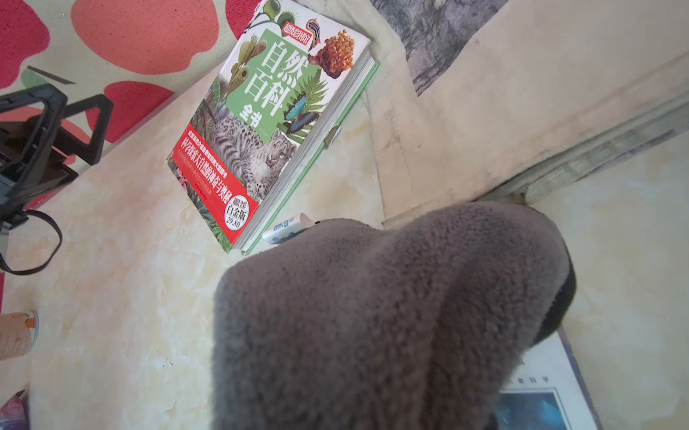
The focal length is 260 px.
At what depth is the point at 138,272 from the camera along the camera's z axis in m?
0.37

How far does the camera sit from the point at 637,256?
0.18 m

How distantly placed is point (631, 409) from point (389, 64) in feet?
0.99

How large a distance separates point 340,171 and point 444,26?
146 millimetres

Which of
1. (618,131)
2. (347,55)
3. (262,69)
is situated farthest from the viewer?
(262,69)

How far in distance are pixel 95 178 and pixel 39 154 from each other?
0.37 m

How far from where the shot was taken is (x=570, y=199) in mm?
193

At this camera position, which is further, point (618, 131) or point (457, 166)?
point (457, 166)

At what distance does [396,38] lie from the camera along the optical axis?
24.6 cm

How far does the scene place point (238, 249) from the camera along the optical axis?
0.949 feet

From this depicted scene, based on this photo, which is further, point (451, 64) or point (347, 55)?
point (347, 55)

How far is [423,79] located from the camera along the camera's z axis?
0.708ft

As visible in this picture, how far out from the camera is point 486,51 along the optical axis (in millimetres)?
177

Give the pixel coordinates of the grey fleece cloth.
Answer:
(390,322)

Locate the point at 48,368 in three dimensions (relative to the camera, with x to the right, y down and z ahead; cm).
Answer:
(-49.9, 24.1, 42.7)

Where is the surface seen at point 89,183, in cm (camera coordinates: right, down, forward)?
(-47.9, -5.5, 47.0)

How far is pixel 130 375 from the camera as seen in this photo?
347mm

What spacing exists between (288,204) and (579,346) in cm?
27.0
